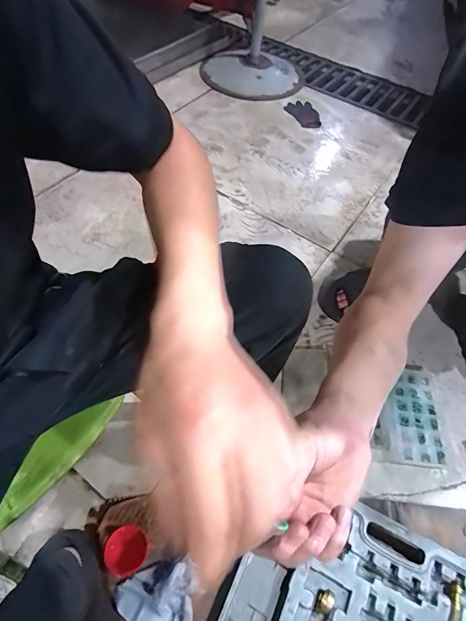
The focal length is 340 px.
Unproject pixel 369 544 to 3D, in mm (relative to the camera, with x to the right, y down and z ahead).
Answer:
(234, 403, 589)

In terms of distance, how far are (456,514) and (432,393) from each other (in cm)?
23.7

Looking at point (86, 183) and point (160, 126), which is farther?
point (86, 183)

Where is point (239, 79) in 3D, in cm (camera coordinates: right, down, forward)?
(3.0, -103.9, 153.9)

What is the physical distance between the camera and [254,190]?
3.652 ft

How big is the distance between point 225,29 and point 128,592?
227.2 cm

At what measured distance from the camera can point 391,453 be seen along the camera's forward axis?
2.260 feet

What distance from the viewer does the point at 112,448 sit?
66.8cm

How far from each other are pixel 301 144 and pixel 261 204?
420 millimetres

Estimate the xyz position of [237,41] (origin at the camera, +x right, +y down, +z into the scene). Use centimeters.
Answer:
(2.6, -139.9, 177.6)

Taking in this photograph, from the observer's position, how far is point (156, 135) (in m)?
0.293

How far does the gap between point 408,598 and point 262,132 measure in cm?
140.1

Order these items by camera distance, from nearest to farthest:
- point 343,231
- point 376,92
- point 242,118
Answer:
1. point 343,231
2. point 242,118
3. point 376,92

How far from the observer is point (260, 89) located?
1472 millimetres

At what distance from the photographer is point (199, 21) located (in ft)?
5.705

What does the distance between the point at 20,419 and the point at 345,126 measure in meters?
1.468

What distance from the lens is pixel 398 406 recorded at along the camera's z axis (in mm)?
751

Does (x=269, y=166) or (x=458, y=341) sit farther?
(x=269, y=166)

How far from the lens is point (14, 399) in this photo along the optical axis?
0.336m

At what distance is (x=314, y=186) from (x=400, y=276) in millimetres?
799

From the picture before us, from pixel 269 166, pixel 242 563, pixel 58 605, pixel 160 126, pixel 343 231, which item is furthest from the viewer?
pixel 269 166

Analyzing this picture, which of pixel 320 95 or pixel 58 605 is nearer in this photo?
pixel 58 605

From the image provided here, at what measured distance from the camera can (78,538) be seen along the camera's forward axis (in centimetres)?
56.6
